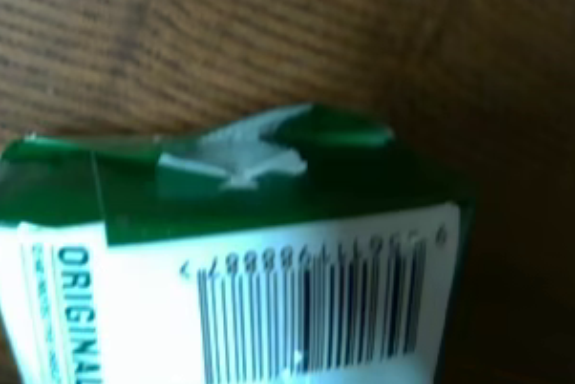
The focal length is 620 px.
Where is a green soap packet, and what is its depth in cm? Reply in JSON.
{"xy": [220, 264], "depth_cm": 6.4}
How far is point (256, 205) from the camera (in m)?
0.066
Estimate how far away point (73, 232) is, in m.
0.062
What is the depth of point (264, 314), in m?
0.067
